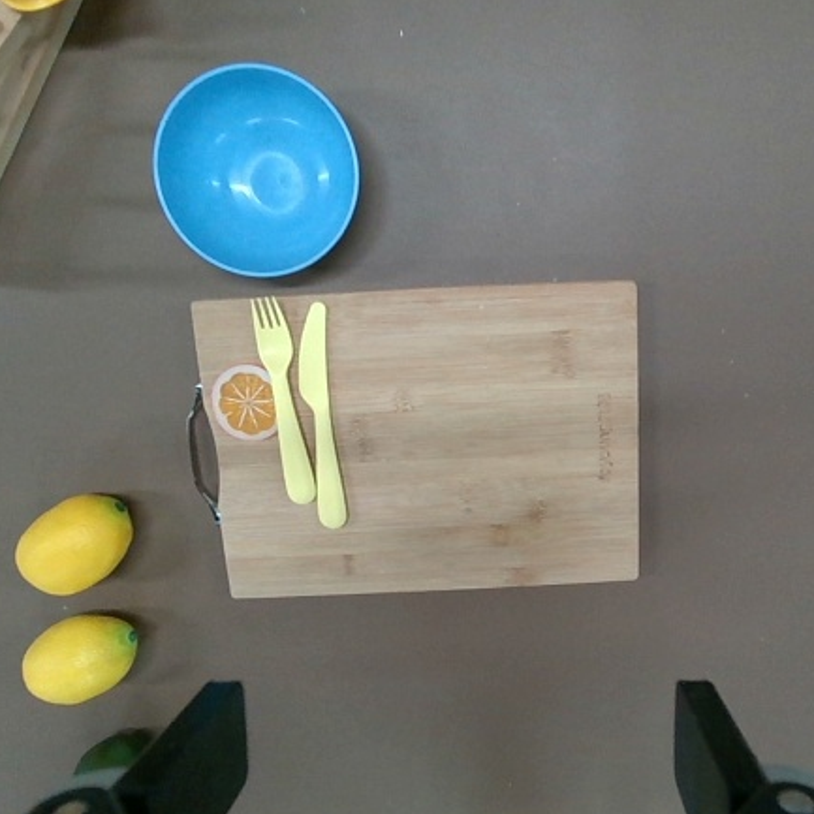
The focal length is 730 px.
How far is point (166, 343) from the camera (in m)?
0.55
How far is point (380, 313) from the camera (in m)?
0.54
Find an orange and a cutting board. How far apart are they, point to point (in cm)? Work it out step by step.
Orange: pixel (241, 395), depth ≈ 54.3 cm
Cutting board: pixel (487, 403), depth ≈ 55.1 cm
Offset in the image plane ≈ 18.4 cm
Depth offset = 55.1 - 54.3 = 0.8 cm
Total distance = √(offset in the image plane² + depth offset²) = √(18.4² + 0.8²) = 18.4 cm
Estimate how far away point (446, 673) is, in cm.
61.2
